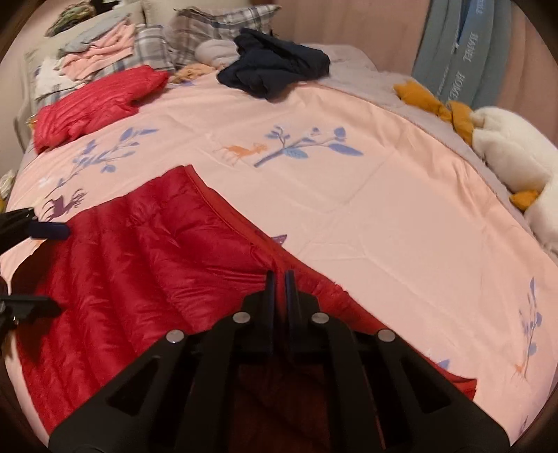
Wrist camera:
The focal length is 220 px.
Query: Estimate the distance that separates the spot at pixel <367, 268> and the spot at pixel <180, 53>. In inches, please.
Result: around 41.1in
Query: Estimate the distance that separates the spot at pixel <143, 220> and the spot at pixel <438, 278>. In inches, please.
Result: around 13.0in
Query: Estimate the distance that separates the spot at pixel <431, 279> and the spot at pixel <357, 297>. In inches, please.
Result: around 4.3in
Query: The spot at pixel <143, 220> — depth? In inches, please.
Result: around 6.4in
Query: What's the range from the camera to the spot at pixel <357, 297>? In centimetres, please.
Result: around 19.2cm
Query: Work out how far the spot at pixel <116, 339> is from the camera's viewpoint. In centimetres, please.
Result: around 9.0cm
